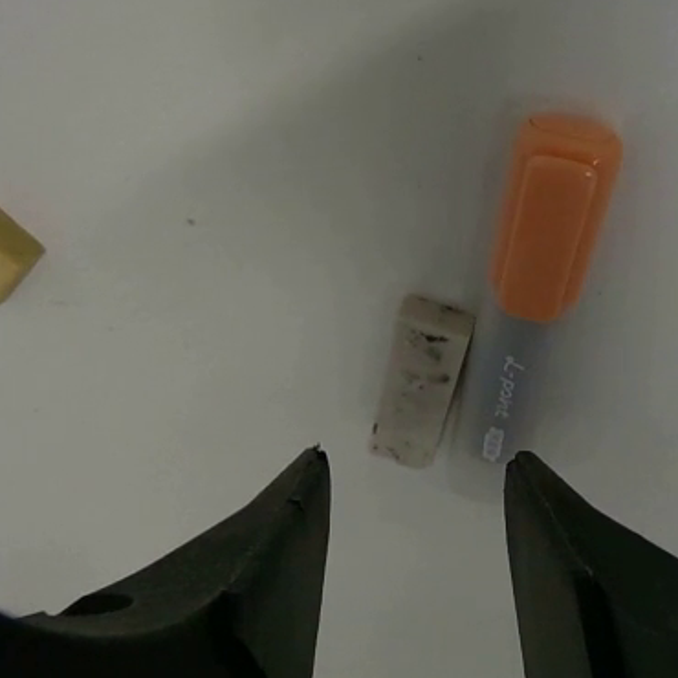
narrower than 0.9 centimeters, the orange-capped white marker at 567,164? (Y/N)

N

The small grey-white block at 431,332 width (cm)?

1.9 centimeters

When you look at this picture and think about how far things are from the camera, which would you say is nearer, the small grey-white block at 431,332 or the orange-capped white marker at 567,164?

the orange-capped white marker

